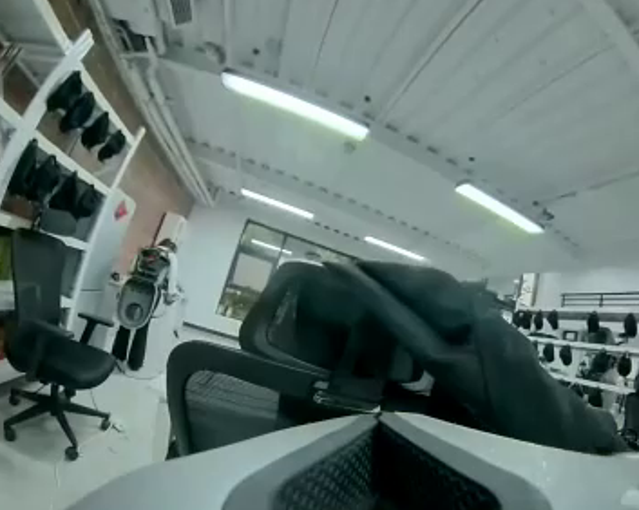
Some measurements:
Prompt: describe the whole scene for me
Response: It's a tilted, wide-angle view of a bright workshop or lab with a white ceiling and long light fixtures. Mesh office chairs are in view, the nearest with dark fabric over it, and white shelving with rows of black items stands on both sides. A robot-like figure is near the wall at left, with a window beyond it.

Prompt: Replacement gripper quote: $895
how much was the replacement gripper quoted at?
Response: $895

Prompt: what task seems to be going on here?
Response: No clear task is visible; the camera is just facing a chair with dark fabric over it.

Prompt: Using depth, how far is point [607, 138] from the chair seen at [227, 406]? Tell me briefly.
Response: Close to 2.81 m.

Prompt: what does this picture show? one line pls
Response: A workshop-like room seen from a low, tilted angle, with black office chairs, shelves of black items and bright ceiling lights.

Prompt: How far back from the lens is the chair seen at [227, 406]? Tell me briefly.
Response: Estimated at 0.38 m.

